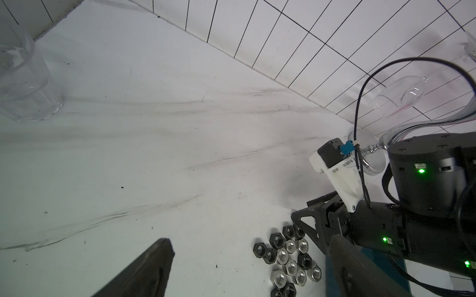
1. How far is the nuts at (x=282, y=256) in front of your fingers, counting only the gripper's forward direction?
That'd be 5.0 inches.
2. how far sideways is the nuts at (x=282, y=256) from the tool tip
2.8 inches right, roughly.
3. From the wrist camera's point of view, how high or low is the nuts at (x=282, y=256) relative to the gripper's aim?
Move 8.5 inches down.
